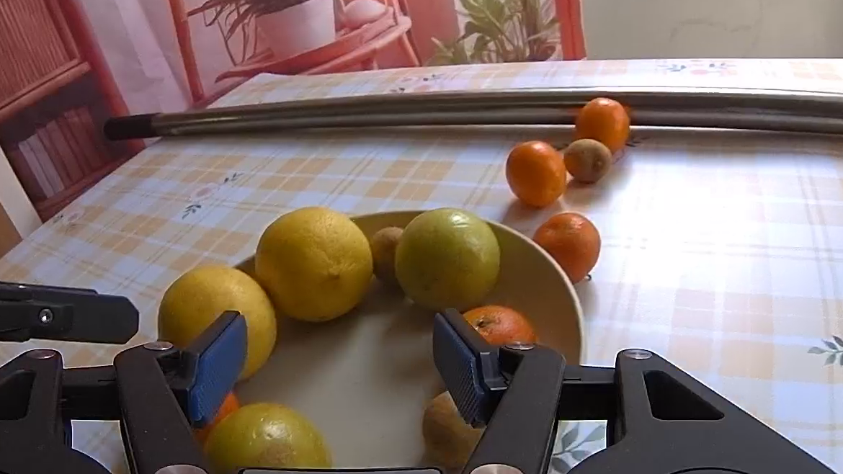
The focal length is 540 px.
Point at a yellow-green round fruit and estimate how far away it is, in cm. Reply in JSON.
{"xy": [314, 258], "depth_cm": 23.7}
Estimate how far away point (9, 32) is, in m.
0.650
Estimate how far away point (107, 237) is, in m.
0.440
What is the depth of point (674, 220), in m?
0.245
